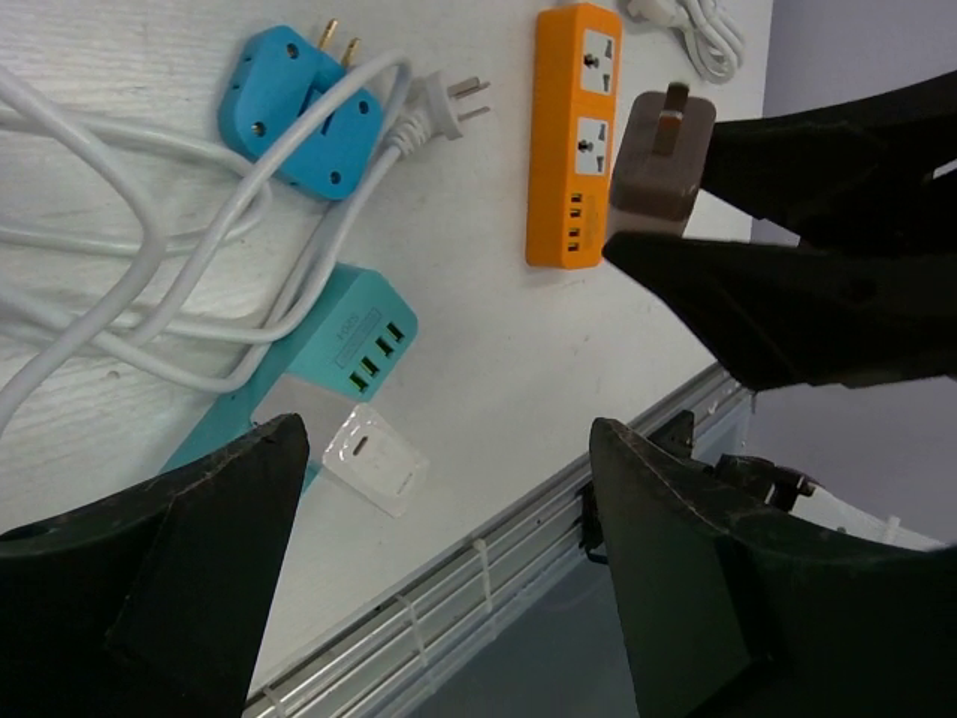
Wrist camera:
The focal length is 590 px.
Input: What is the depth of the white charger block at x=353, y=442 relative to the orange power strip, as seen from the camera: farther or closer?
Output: closer
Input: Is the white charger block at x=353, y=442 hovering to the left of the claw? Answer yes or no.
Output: Yes.
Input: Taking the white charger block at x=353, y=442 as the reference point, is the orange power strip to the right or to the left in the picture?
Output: right
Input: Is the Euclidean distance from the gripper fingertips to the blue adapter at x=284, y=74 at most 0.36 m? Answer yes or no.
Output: Yes.
